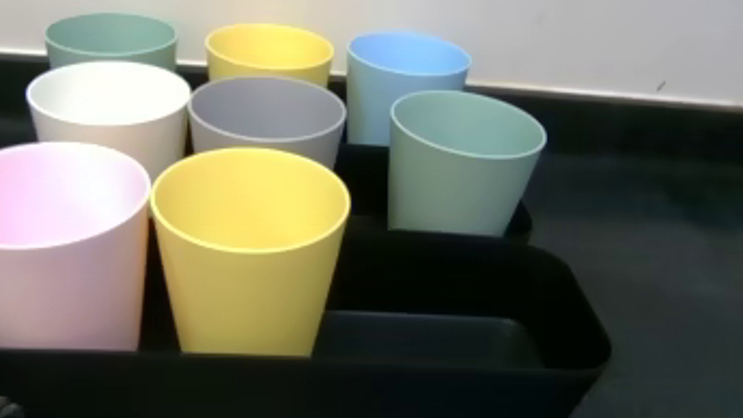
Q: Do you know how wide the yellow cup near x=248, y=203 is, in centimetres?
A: 6.2 cm
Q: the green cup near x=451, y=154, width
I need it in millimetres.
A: 67 mm
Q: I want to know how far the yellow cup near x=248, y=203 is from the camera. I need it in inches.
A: 11.6 in
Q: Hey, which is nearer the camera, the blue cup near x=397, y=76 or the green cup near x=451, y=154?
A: the green cup
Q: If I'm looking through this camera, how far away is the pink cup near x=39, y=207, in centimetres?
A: 28.1 cm
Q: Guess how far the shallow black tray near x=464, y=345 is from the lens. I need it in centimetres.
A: 33.9 cm
